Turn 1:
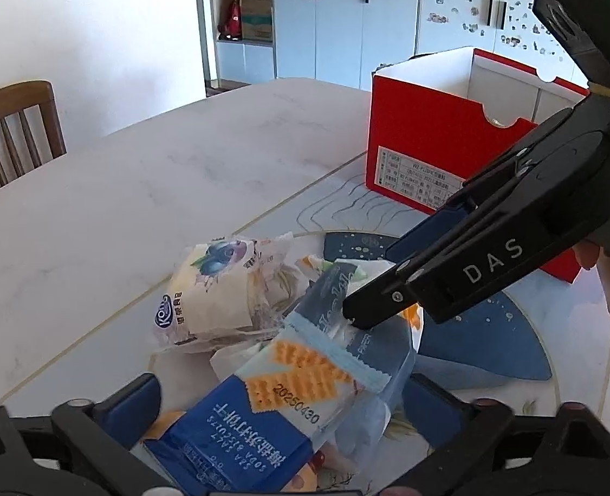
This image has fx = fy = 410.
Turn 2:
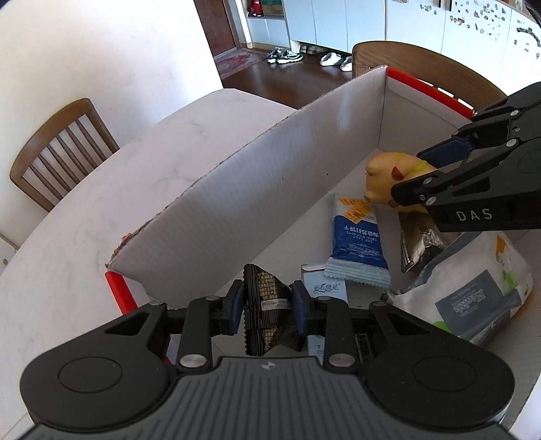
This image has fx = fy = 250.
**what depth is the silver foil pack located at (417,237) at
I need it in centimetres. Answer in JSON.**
{"value_cm": 16.9}

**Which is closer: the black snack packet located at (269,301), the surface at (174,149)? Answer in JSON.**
{"value": "black snack packet located at (269,301)"}

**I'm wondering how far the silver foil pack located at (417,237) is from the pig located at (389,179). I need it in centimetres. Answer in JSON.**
{"value_cm": 4.9}

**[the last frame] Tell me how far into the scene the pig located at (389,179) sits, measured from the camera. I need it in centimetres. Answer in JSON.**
{"value_cm": 17.5}

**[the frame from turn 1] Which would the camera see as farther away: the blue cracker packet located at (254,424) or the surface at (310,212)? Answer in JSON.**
{"value": "surface at (310,212)"}

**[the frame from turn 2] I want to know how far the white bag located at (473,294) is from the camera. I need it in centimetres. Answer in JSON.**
{"value_cm": 11.7}

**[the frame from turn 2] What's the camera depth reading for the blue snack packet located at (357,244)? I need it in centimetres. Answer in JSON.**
{"value_cm": 18.2}

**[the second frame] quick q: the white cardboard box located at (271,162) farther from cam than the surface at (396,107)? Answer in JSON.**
{"value": false}

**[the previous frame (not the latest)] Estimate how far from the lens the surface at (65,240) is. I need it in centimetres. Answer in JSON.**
{"value_cm": 30.5}

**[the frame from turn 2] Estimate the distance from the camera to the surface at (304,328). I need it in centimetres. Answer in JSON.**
{"value_cm": 9.7}

